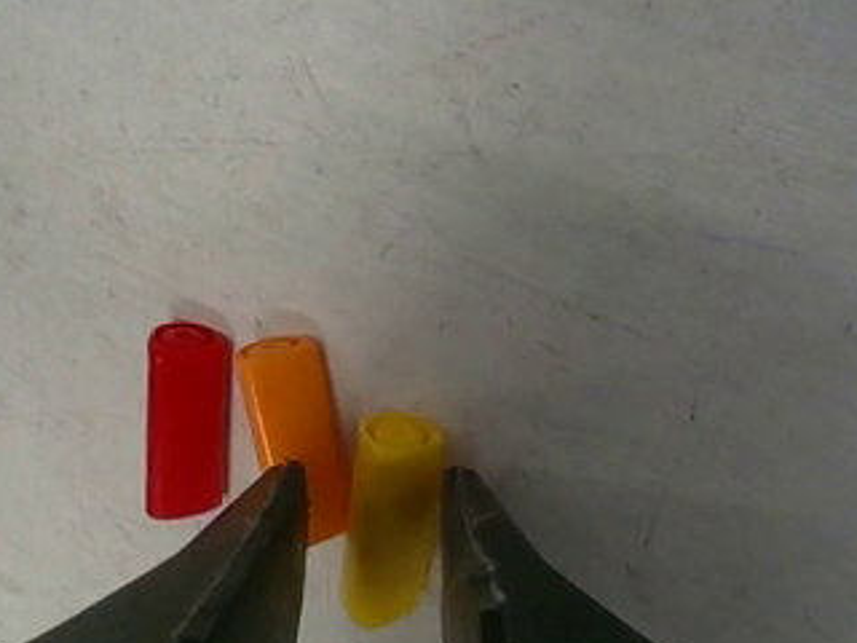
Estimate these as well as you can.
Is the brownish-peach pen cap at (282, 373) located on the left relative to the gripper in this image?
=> Yes.
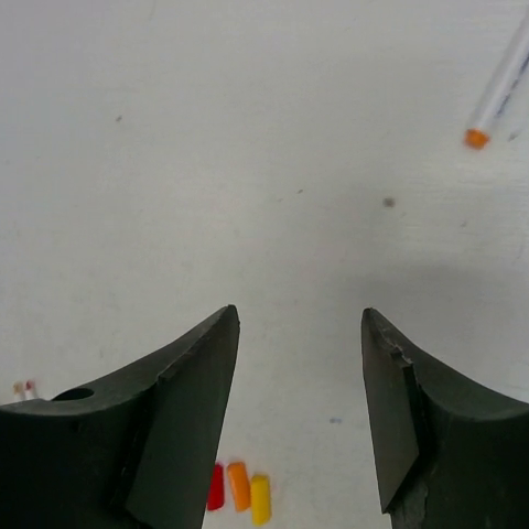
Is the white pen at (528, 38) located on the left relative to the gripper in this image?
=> No.
